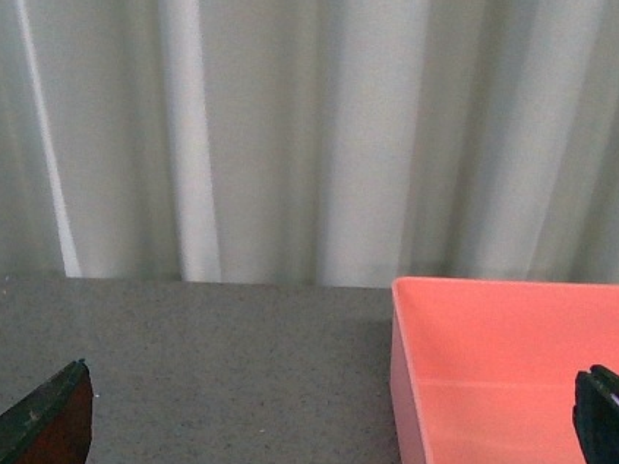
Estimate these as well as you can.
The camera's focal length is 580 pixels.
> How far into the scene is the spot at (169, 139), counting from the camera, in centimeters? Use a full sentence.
In this image, the depth of the spot at (169, 139) is roughly 61.5 centimeters.
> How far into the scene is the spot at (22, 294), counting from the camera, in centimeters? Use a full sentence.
In this image, the depth of the spot at (22, 294) is roughly 64.2 centimeters.
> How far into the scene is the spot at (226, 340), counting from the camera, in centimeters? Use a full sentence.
In this image, the depth of the spot at (226, 340) is roughly 58.4 centimeters.
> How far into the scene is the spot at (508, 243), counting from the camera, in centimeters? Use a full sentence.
In this image, the depth of the spot at (508, 243) is roughly 64.6 centimeters.
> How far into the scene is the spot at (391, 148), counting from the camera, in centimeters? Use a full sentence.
In this image, the depth of the spot at (391, 148) is roughly 60.5 centimeters.
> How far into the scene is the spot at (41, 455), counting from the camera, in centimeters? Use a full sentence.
In this image, the depth of the spot at (41, 455) is roughly 8.0 centimeters.
